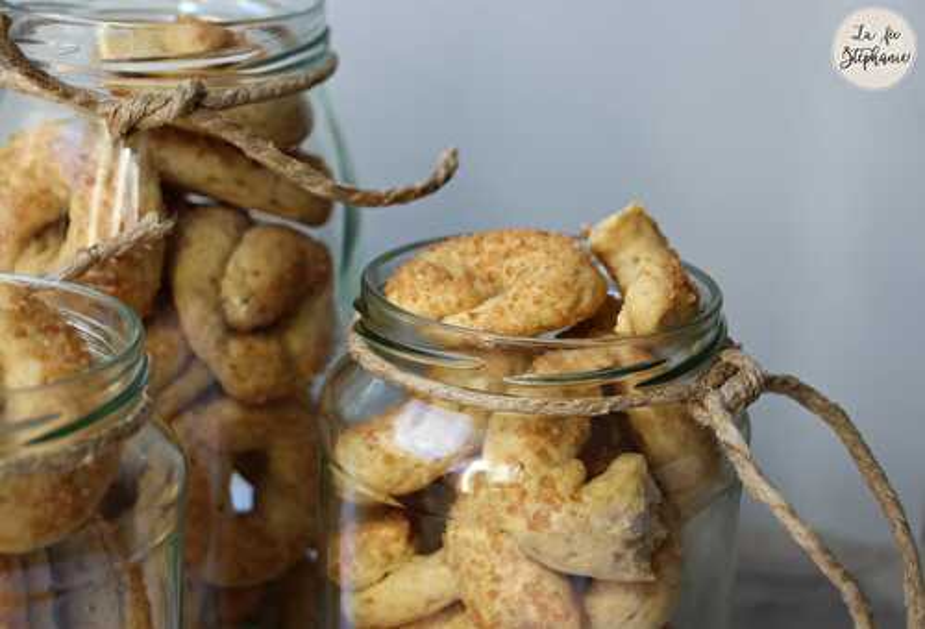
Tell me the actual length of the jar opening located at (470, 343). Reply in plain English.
About 2.9 in.
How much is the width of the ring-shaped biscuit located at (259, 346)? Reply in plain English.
It measures about 1.5 in.
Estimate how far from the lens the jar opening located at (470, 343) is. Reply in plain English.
It's roughly 17.2 in from the lens.
